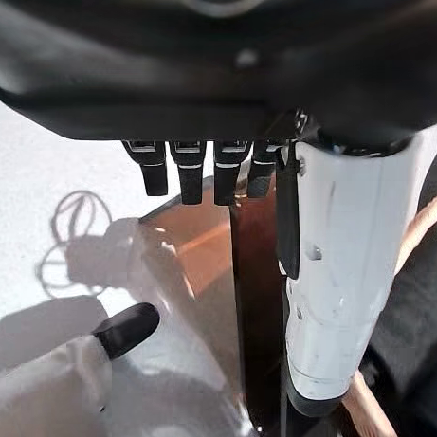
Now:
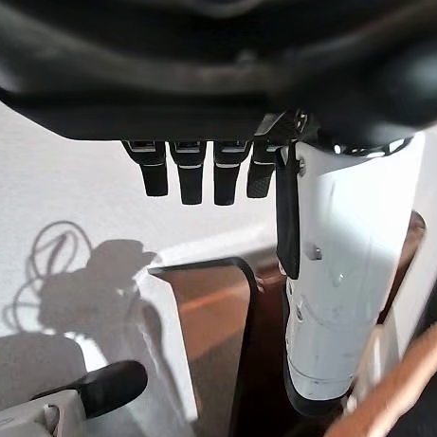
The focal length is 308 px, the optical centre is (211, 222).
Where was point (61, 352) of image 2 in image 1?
[73, 308]
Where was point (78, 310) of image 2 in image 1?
[79, 268]
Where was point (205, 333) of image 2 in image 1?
[206, 268]
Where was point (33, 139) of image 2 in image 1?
out of view
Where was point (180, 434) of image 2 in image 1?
[200, 358]
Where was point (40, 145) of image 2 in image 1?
out of view
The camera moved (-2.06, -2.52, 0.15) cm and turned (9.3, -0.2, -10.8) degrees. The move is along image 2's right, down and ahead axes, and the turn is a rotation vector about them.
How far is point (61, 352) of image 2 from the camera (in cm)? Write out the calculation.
In image 1: (73, 308)
Lens distortion: small
Without the rotation = (73, 308) rotated by (-9.3, 0.2, 10.8) degrees = (48, 335)
Shift in y = 335 - 352 = -17 px
Pixels from centre = 335 - 222 = 113 px
Depth = (focal length * move down - pixels from centre * move ahead) / shift = (308 * (-2.52) - 113 * 0.15) / (-17) = (-776.16 - 16.95) / (-17) = -793.11 / (-17) = 46.7 cm
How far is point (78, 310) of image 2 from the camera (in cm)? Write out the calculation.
In image 1: (79, 268)
Lens distortion: small
Without the rotation = (79, 268) rotated by (-9.3, 0.2, 10.8) degrees = (65, 294)
Shift in y = 294 - 310 = -16 px
Pixels from centre = 294 - 222 = 72 px
Depth = (focal length * move down - pixels from centre * move ahead) / shift = (308 * (-2.52) - 72 * 0.15) / (-16) = (-776.16 - 10.8) / (-16) = -786.96 / (-16) = 49.2 cm
